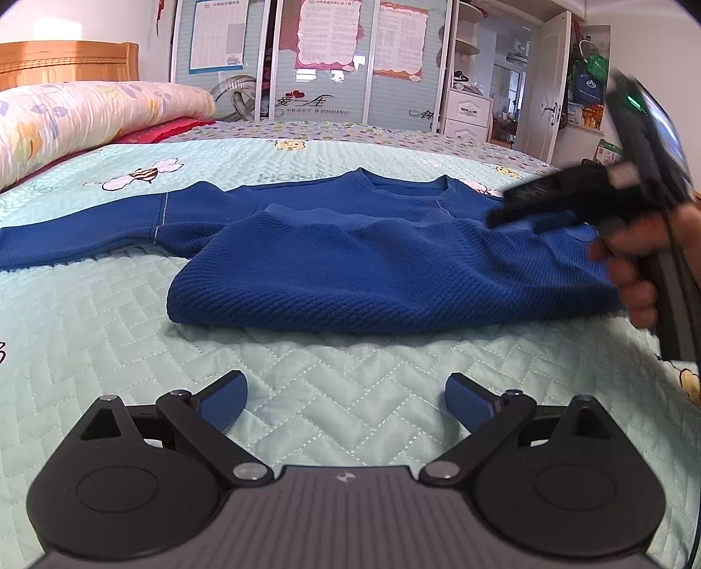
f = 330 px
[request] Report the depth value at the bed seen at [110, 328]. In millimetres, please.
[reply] 157 mm
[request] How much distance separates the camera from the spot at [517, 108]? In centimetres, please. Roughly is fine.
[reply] 263 cm
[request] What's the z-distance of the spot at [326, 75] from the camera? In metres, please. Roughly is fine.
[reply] 1.91 m
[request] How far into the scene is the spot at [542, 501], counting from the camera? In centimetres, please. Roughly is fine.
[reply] 4 cm
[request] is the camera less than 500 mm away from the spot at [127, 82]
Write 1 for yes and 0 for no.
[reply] 0
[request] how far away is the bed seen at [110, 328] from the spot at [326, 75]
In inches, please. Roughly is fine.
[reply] 93 in
